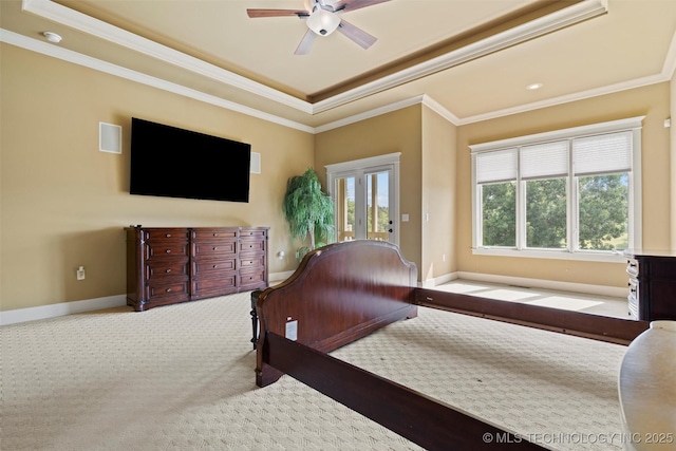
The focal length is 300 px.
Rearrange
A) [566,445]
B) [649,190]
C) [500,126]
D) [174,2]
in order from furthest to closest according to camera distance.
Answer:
[500,126] > [649,190] > [174,2] > [566,445]

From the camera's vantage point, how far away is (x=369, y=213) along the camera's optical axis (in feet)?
17.6

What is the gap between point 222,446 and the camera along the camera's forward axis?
141 cm

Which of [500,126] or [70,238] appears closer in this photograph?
[70,238]

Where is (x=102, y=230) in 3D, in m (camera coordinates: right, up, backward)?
(-2.82, -0.06, -3.65)

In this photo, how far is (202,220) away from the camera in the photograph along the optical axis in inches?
179

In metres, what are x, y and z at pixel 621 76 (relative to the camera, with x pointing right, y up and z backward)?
(3.69, 1.94, -3.96)

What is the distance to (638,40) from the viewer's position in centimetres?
324

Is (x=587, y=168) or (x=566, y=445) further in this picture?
(x=587, y=168)

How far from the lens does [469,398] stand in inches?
69.1

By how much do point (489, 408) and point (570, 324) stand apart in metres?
1.01

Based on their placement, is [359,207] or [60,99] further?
[359,207]

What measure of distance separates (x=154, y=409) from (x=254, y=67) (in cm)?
406

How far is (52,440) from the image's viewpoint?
144cm

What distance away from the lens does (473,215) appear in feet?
18.0

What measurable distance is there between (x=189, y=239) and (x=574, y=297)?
5.18 meters

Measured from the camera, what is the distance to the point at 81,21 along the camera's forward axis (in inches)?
117

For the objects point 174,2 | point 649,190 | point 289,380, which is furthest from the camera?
point 649,190

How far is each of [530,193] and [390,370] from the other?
169 inches

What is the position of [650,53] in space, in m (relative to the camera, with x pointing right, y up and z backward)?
(3.54, 1.96, -3.45)

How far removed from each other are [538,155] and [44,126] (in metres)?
6.56

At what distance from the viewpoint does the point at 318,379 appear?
1.41 meters

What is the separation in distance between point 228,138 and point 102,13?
201 centimetres
